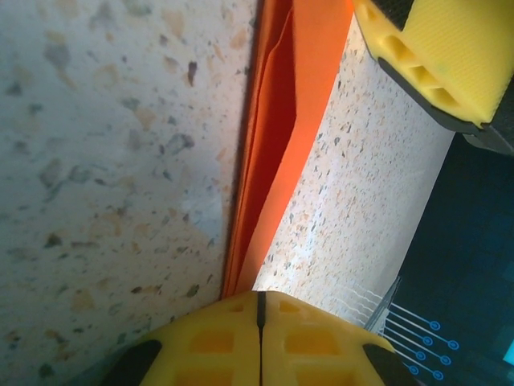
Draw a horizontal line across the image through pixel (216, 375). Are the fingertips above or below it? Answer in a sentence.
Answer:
In the image, the fingertips are above pixel (216, 375).
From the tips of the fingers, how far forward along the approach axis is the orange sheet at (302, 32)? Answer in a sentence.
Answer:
The approach-axis offset between the TCP and the orange sheet at (302, 32) is 0.011 metres.
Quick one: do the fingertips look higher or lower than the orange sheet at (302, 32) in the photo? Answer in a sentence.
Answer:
In the photo, the fingertips appear lower than the orange sheet at (302, 32).
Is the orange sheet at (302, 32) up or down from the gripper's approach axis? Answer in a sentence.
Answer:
In the gripper frame, pointing straight at the orange sheet at (302, 32) requires the gripper to move up.
